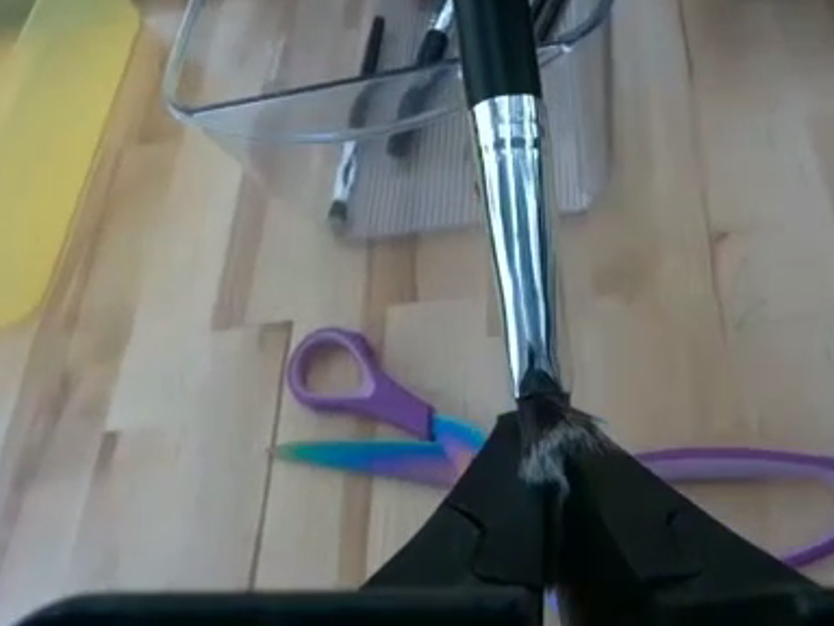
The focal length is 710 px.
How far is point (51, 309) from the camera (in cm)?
35.4
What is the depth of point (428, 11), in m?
0.374
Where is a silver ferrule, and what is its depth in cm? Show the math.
Location: (507, 116)
Edge pixels: (505, 95), (542, 373)
Span in pixels = √((542 − 505)² + (373 − 95)²) = 280 px
Real span ≈ 4.2 cm
Distance from the camera = focal length × real span / span in pixels = 710 × 4.2 / 280 = 10.7 cm
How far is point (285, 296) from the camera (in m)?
0.314
